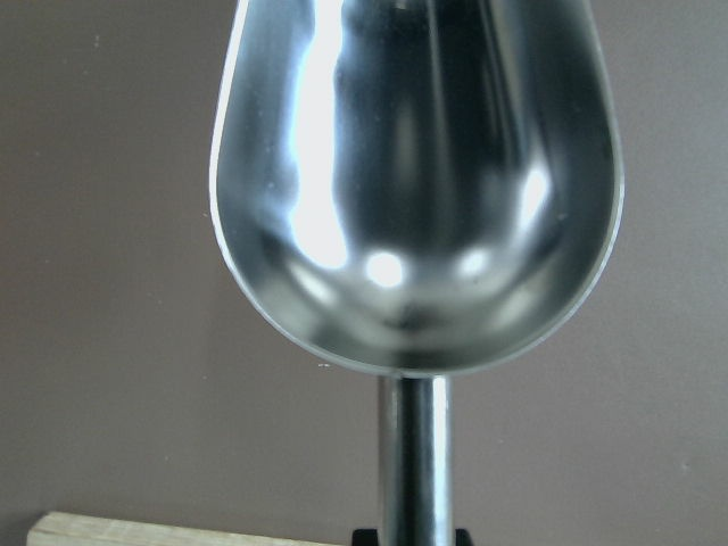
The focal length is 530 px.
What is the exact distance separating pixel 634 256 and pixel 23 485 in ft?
1.194

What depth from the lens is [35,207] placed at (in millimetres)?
280

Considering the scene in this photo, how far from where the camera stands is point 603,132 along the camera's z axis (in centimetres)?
14.6

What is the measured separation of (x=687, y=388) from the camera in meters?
0.302

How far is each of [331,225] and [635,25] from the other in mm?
245

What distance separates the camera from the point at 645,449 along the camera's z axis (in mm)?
304

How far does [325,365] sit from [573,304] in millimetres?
185

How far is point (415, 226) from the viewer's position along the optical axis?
13.8cm

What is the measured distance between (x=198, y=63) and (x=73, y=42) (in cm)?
6.5

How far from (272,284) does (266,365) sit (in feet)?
0.562

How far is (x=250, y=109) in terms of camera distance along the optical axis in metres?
0.133

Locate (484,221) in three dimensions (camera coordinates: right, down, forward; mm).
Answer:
(31, -13, 137)

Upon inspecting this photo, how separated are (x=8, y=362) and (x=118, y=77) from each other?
0.543 ft

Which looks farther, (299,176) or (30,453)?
(30,453)

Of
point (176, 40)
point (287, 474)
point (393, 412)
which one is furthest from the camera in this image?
point (287, 474)

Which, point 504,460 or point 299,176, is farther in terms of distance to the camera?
point 504,460

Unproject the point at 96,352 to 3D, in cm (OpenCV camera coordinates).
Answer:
(-14.7, 4.4, 28.8)

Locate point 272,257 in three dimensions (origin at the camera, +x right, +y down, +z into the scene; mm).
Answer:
(-23, -3, 133)

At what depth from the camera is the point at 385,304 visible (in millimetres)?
132

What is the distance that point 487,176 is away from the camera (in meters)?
0.138

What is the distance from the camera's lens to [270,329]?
0.291 meters

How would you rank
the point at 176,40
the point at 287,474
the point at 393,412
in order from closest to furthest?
the point at 393,412, the point at 176,40, the point at 287,474

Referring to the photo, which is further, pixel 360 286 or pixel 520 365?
pixel 520 365
